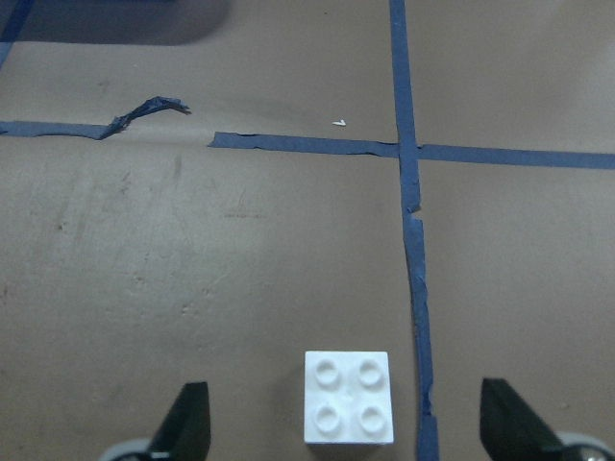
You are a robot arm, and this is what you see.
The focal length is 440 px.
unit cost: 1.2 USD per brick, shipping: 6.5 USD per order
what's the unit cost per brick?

It's 1.2 USD per brick.

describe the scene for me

A pale studded block sits on a scuffed brownish surface marked with strips of blue tape. One piece of tape is torn and crumpled at its end. Dark gripper fingertips show at the bottom corners.

distance camera the block near <349, 395>
Measure in cm. Just the number.

16.3

How far are point <223, 228> and the block near <349, 395> from each other (cm)? Just the number.

9.9

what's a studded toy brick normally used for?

Snapping together to build things

Relative to point <238, 272>, how far back does point <415, 95> sit (cm)? Just the number.

5.2

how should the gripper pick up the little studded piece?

Center the fingers over it and close gently on two opposite flat sides.

